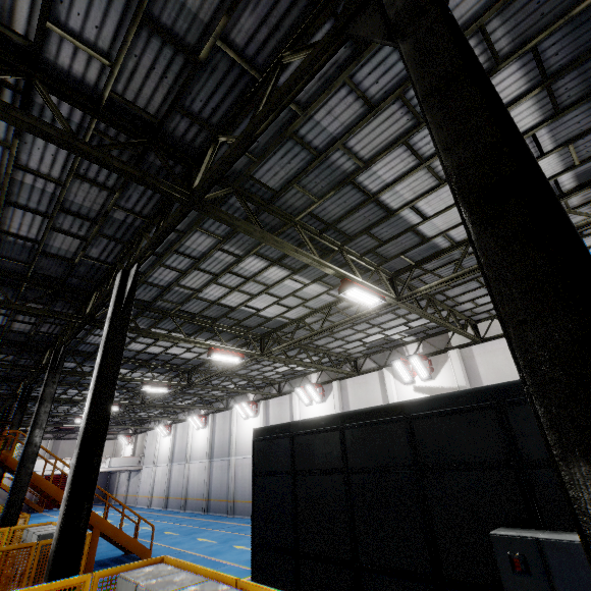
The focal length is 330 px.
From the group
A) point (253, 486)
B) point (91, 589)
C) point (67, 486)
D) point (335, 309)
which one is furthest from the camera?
point (335, 309)

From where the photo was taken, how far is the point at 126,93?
560 cm

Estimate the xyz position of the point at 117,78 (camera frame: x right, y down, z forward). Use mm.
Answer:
(-2949, -3610, 5384)

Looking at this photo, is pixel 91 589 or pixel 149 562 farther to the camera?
pixel 149 562

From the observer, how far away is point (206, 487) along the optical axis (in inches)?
1149

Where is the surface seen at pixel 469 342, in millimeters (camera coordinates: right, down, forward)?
(8730, 2351, 16228)

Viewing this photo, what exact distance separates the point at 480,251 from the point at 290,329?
1454 cm

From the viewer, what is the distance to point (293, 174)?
7.37 metres

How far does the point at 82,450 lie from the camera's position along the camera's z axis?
6.55 m

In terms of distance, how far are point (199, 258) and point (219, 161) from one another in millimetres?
4917

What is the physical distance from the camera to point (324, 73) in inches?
214

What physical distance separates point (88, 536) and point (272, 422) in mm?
18468

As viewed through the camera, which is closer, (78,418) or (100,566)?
(100,566)

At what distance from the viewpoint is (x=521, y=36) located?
198 inches

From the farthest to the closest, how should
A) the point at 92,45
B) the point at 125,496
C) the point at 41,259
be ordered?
1. the point at 125,496
2. the point at 41,259
3. the point at 92,45

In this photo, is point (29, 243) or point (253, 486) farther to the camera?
point (253, 486)

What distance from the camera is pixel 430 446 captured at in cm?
707

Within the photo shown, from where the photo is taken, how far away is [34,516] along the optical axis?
1435 inches

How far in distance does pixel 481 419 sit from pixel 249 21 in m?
8.05

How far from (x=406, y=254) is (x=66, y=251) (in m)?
10.3

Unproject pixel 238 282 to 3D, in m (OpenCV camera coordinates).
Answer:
(-2.00, -0.47, 11.71)

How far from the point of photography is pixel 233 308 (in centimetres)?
1351

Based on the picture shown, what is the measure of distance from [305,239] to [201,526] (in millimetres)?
23058
